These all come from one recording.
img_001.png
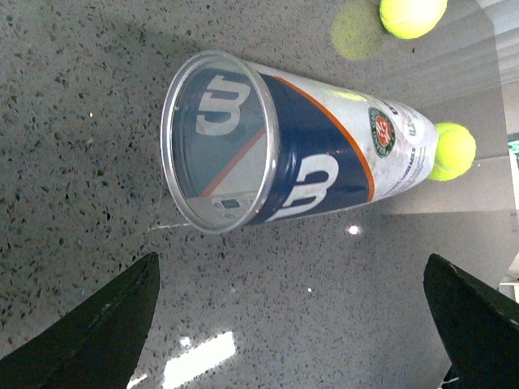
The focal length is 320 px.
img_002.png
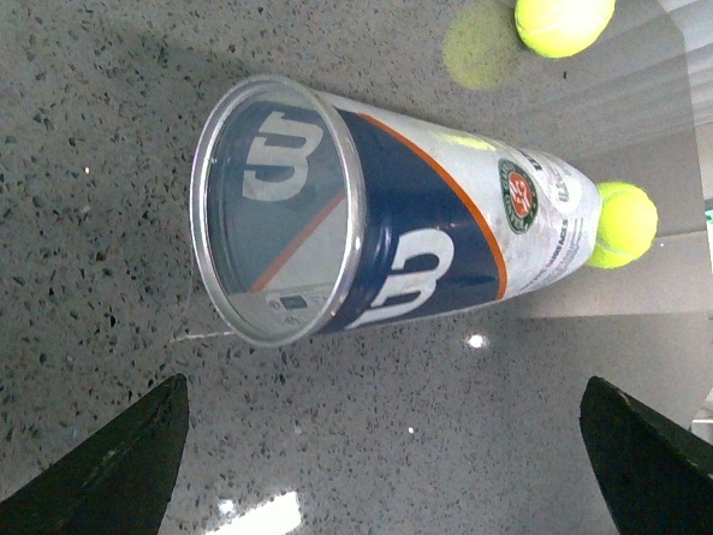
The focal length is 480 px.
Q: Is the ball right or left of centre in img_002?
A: Right
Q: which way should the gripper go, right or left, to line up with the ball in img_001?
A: Right
